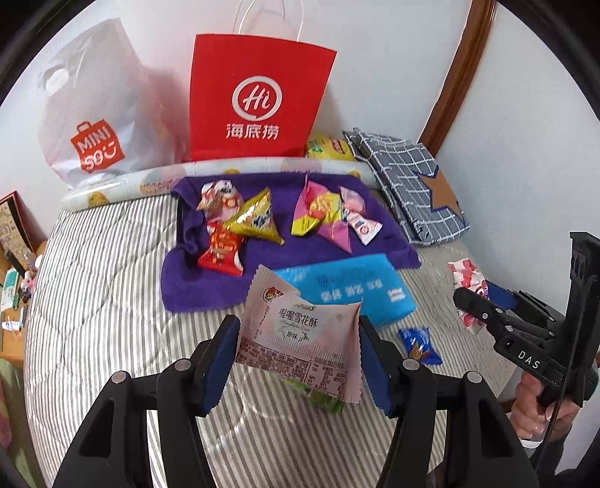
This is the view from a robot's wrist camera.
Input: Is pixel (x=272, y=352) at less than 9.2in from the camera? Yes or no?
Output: Yes.
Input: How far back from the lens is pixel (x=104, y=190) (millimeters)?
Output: 270mm.
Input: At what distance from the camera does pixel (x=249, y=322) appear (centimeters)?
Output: 11.3cm.
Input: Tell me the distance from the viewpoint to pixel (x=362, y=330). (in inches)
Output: 3.8in.
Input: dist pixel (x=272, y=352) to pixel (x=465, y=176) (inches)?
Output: 29.3in.
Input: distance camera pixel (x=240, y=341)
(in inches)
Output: 4.3in.
